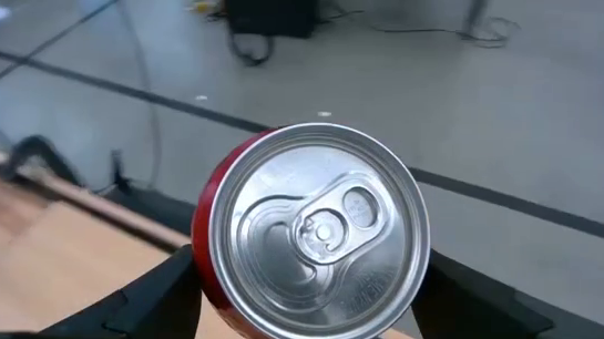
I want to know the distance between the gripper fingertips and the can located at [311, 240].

around 0.9 inches

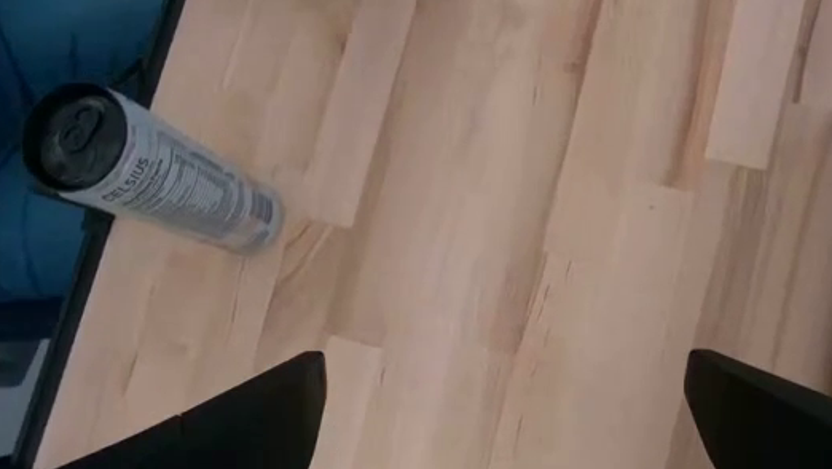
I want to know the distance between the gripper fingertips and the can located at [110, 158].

around 9.2 inches

